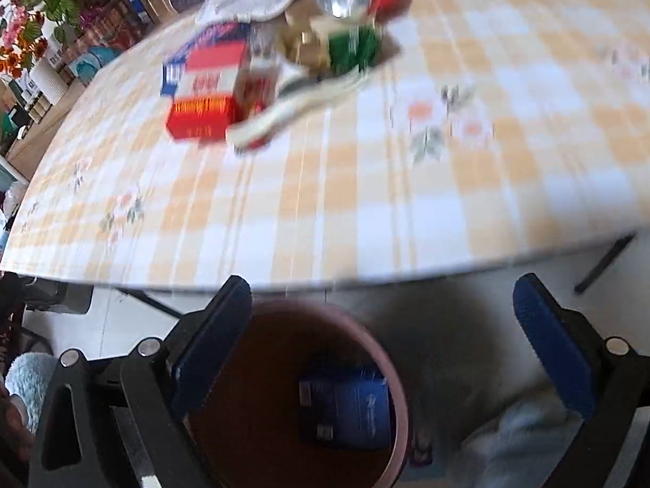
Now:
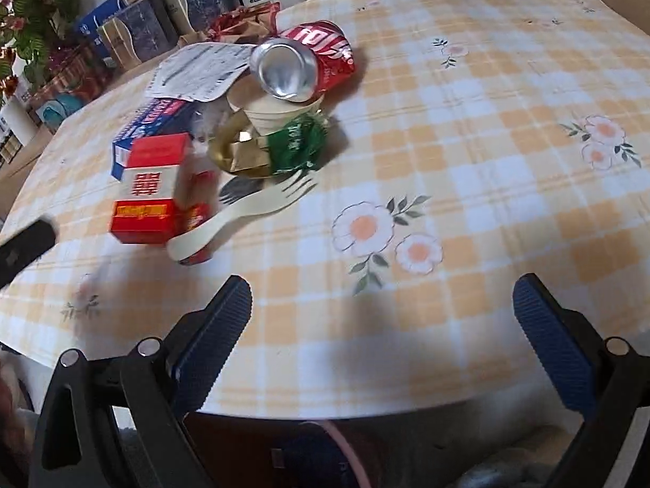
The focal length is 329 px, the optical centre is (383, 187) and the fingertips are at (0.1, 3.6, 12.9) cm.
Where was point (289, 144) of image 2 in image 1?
[347, 46]
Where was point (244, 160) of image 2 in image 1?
[306, 57]
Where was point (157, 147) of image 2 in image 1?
[216, 53]
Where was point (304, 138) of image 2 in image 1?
[361, 44]
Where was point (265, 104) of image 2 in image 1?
[321, 20]
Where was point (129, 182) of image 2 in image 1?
[187, 85]
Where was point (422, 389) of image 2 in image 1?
[480, 242]
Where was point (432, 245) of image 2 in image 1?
[484, 125]
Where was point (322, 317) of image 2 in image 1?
[382, 183]
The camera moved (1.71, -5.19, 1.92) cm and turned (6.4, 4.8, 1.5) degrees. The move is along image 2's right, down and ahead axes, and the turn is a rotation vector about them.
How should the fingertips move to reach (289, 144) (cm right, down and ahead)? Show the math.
Match in image 1: (347, 46)
Lens distortion: too large to triangulate
Estimated depth ≈ 22.9 cm
Right of the camera ≈ -6.8 cm
Down from the camera ≈ -3.1 cm
Offset = (right, down, depth) − fingertips = (-6.8, -3.1, 22.9) − (0.1, 3.6, 12.9) = (-6.9, -6.7, 10.0) cm
Would the fingertips close on that exact spot? no
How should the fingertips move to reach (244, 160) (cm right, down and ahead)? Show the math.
Match in image 1: (306, 57)
Lens distortion: too large to triangulate
Estimated depth ≈ 20.9 cm
Right of the camera ≈ -9.5 cm
Down from the camera ≈ -1.8 cm
Offset = (right, down, depth) − fingertips = (-9.5, -1.8, 20.9) − (0.1, 3.6, 12.9) = (-9.6, -5.4, 8.0) cm
Would the fingertips close on that exact spot? no
